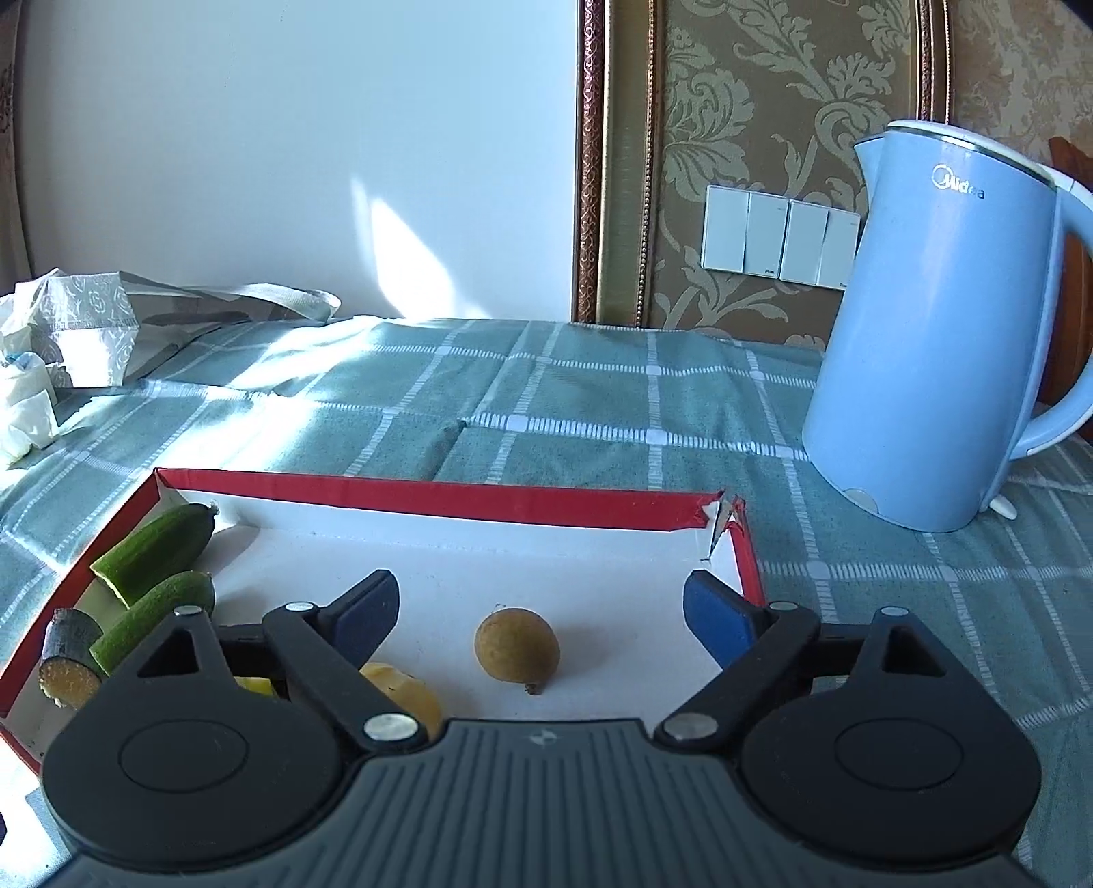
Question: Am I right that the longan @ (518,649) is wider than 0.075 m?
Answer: No

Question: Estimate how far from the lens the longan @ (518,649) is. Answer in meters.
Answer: I'd estimate 0.171 m.

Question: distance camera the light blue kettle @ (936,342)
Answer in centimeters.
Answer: It's roughly 21.3 cm from the lens.

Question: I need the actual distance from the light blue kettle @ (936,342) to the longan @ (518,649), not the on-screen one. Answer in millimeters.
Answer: Estimated: 262 mm.

